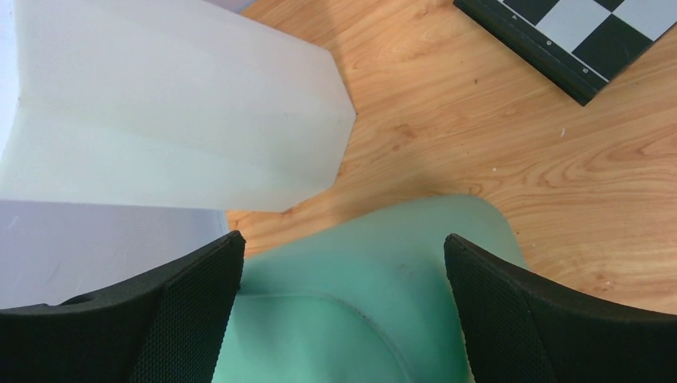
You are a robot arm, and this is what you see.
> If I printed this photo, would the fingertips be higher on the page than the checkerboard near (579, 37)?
No.
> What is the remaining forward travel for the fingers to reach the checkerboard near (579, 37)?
About 0.183 metres.
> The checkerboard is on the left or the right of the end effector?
Confirmed: right.
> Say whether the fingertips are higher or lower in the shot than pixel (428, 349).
The fingertips are higher in the shot.
